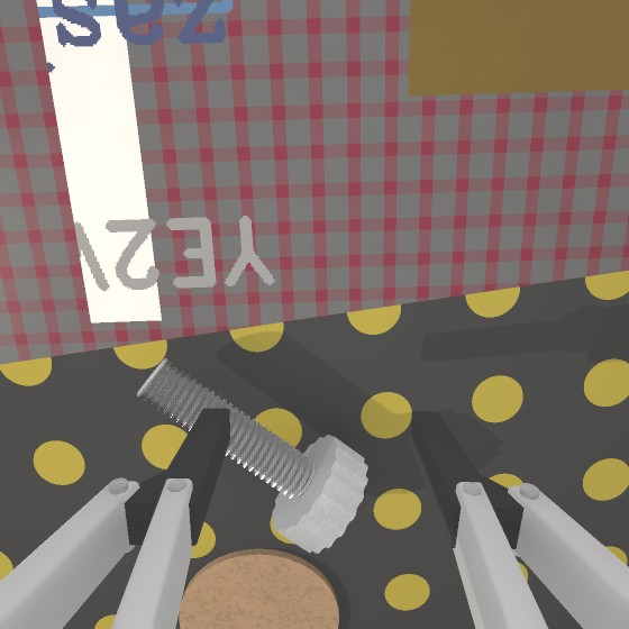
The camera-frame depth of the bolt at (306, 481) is 18.9 cm.
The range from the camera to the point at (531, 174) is 18.9 cm.
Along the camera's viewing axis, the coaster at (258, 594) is 23.9 cm out.
